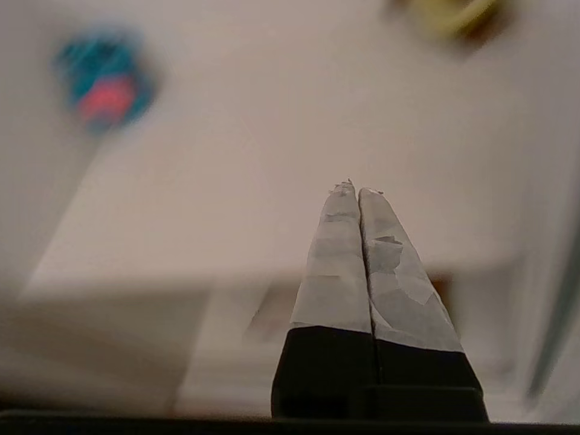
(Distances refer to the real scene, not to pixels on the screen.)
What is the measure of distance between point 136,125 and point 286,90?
327 mm

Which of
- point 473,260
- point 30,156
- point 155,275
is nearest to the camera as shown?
point 473,260

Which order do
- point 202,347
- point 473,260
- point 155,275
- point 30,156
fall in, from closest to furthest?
point 473,260 → point 155,275 → point 30,156 → point 202,347

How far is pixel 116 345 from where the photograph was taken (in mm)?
813

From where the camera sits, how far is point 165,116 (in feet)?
2.497

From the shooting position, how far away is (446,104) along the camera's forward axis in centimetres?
48.8

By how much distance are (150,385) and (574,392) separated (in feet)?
2.668

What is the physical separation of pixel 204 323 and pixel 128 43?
2.199 feet

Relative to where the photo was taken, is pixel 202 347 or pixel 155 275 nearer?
pixel 155 275

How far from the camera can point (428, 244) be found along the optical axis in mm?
389

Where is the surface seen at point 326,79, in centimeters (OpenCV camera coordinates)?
(6.0, -22.2, 62.2)

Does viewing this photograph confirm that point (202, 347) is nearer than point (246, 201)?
No

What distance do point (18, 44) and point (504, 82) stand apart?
0.744m

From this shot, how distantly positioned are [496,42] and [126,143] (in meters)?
0.652

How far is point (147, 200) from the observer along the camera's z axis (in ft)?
2.078

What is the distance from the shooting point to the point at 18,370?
2.419 ft

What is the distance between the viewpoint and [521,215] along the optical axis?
364 millimetres

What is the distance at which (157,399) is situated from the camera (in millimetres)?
944

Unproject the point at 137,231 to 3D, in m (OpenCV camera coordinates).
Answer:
(-0.226, 0.021, 0.599)

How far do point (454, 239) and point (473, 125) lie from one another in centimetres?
16.1

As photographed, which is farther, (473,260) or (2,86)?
(2,86)

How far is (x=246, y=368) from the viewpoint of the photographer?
933 millimetres

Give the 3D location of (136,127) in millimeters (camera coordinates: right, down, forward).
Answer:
(-299, -177, 786)
